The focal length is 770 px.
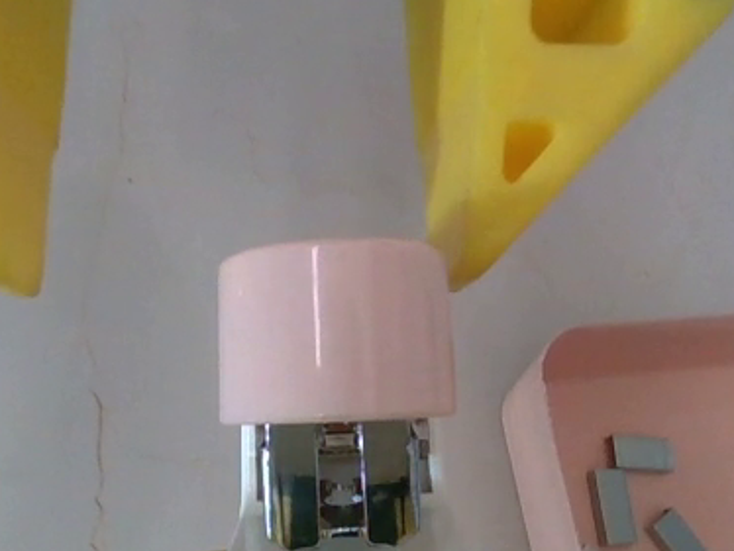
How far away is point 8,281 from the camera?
0.249 feet

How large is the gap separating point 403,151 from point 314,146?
3.8cm

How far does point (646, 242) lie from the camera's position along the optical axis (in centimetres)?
34.3

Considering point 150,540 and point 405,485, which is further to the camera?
point 150,540

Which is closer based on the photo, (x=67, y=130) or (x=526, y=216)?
(x=526, y=216)

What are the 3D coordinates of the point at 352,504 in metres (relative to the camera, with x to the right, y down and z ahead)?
(-0.001, 0.021, 0.070)

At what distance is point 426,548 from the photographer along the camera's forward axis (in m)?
0.073

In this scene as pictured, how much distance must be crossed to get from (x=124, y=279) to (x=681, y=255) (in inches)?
9.36

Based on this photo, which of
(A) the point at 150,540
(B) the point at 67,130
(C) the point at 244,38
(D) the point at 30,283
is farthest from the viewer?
(C) the point at 244,38

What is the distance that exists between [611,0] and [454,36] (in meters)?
0.016

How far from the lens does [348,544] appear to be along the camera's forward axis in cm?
7.0

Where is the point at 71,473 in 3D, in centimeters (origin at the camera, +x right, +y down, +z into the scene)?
(-9.2, 6.2, 23.3)

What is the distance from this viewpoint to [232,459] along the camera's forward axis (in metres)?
0.249

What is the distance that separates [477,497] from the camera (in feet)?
0.881

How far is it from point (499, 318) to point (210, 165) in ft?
0.414

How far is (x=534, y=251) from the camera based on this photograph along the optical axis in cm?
32.4

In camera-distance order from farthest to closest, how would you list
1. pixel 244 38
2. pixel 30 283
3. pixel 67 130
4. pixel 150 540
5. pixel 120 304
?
pixel 244 38
pixel 67 130
pixel 120 304
pixel 150 540
pixel 30 283

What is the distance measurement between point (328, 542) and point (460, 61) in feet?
0.165

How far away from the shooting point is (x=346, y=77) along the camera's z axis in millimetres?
335

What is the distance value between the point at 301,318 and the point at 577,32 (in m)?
0.045

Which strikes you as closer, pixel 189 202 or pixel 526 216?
pixel 526 216

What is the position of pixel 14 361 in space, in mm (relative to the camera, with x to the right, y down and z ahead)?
(-113, 28, 243)

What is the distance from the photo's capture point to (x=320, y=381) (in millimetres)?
61
